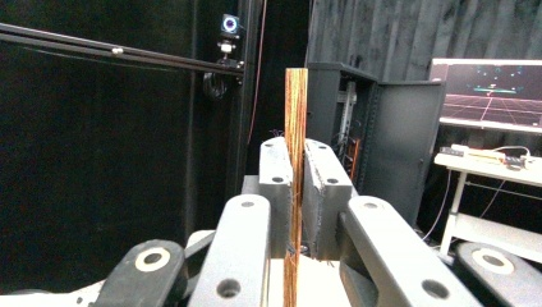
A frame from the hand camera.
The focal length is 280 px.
1. Depth-wise, point (436, 55) or point (500, 91): which comes first?
Point (500, 91).
2. Give the depth of point (263, 86) relative to the camera.
1.44 meters.
3. Work out how far point (192, 149) is from the camera's viewpoint.
1.35 meters.
